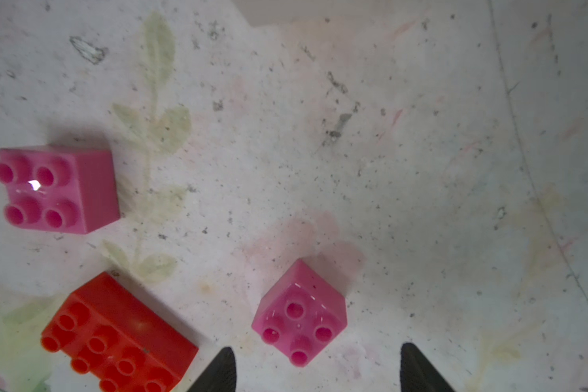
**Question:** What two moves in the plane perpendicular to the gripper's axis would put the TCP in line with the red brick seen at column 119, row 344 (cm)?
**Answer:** Move 9.4 centimetres to the left and 2.2 centimetres down.

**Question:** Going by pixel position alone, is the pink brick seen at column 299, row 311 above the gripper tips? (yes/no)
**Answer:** Yes.

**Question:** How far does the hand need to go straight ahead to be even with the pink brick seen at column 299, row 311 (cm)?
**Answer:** 2.2 centimetres more.

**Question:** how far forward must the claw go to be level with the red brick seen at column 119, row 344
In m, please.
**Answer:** 0.023 metres from the fingertips.

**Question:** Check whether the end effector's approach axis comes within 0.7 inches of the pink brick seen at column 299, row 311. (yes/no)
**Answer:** yes

